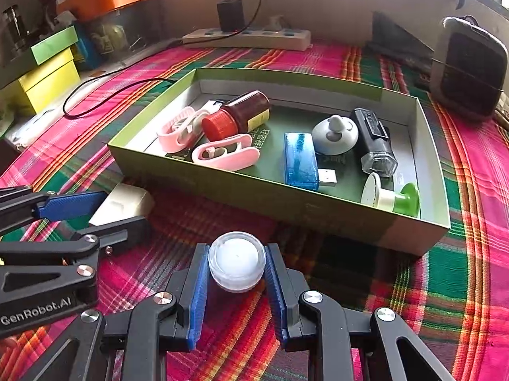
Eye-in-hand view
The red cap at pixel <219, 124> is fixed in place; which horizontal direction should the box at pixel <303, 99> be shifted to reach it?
left

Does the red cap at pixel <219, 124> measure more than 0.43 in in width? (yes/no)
yes

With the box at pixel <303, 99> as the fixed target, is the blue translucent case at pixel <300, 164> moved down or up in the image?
up

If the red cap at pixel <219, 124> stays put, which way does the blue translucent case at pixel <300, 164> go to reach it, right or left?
left

